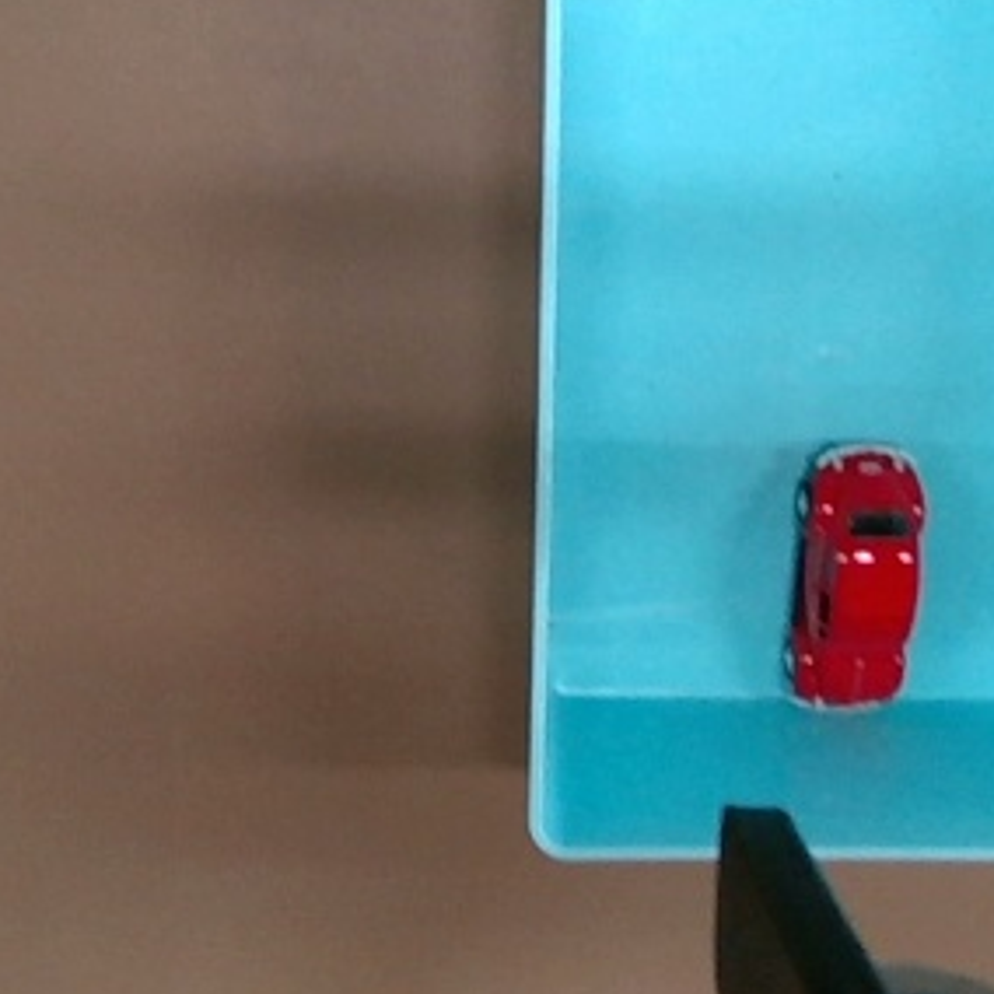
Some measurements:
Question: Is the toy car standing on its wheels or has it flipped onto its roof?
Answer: It is upright, with its roof facing up.

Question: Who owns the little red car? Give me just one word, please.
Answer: Unknown

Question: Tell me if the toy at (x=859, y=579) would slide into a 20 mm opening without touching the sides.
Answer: No

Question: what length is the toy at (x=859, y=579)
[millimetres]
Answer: Estimated 108 mm.

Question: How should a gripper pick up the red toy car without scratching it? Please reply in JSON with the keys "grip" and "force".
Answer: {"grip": "close the jaws across its two long sides", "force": "gentle"}

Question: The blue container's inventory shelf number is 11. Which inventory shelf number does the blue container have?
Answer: Shelf number 11

